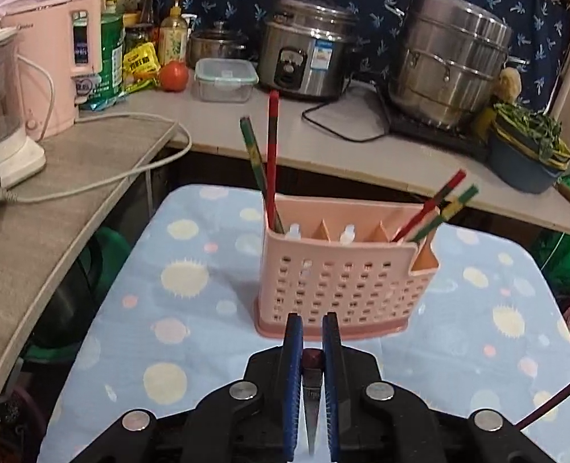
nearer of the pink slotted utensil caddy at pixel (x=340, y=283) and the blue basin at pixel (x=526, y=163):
the pink slotted utensil caddy
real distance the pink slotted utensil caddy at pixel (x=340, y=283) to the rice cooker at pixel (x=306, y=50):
64.4 cm
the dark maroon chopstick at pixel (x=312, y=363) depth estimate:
11.1 cm
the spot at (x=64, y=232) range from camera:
35.3 cm
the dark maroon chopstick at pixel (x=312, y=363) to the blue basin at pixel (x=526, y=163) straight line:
79.4 cm
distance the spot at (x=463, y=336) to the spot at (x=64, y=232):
50.6 cm
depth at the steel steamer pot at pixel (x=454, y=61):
64.7 cm
